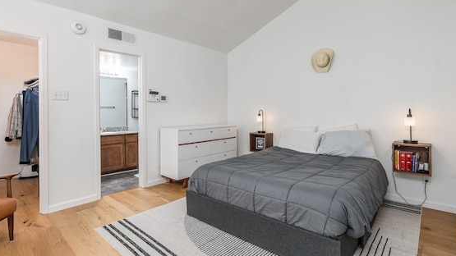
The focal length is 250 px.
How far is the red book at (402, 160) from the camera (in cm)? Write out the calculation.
Edges: (402, 151), (402, 170)
Actual size: about 23.4 cm
Size in pixels = 170 - 151 = 19 px
Distance from the camera = focal length * actual size / size in pixels = 250 * 23.4 / 19 = 307.9 cm
